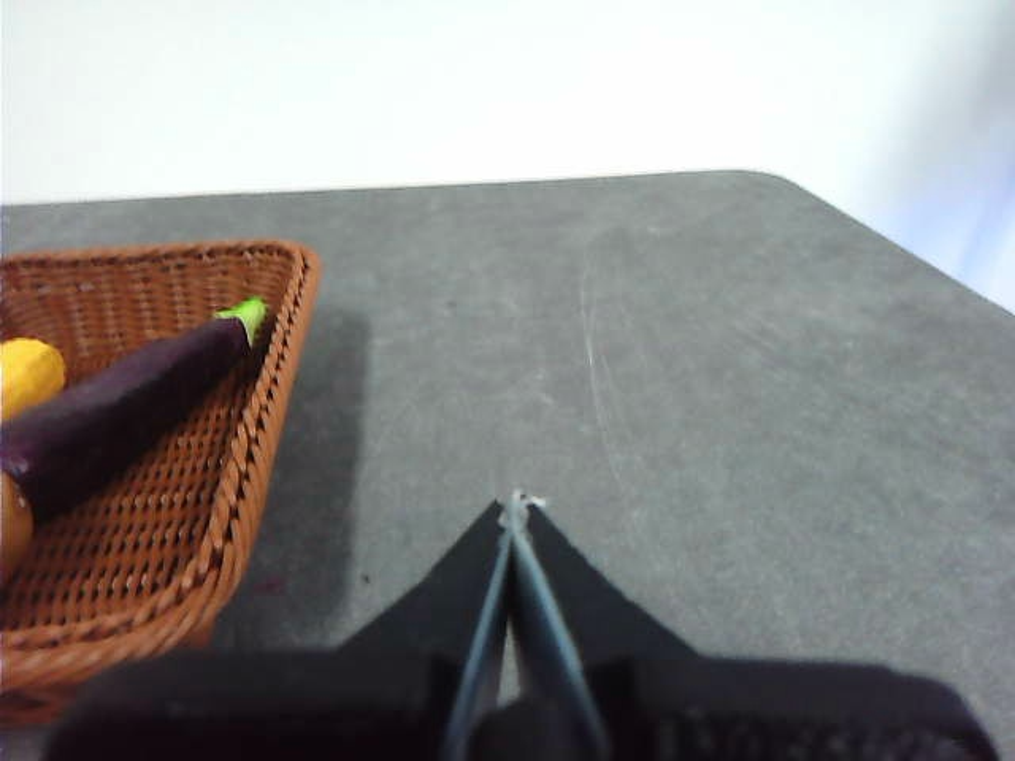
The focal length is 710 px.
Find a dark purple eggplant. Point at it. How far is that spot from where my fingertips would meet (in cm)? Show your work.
Where the fingertips would meet: pixel (519, 516), depth ≈ 13.4 cm
Dark purple eggplant: pixel (72, 443), depth ≈ 28.0 cm
Forward = object depth - fingertip depth = 28.0 - 13.4 = 14.6 cm
Right of the fingertips ≈ -17.4 cm
Down from the fingertips ≈ -0.1 cm
Distance = sqrt(forward^2 + right^2 + down^2) = sqrt(14.6^2 + (-17.4)^2 + (-0.1)^2) = 22.7 cm
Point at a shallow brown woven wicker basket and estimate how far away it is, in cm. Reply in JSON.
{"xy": [129, 577], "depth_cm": 27.0}
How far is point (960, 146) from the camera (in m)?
0.793
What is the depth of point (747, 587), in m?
0.281
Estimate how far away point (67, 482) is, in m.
0.280
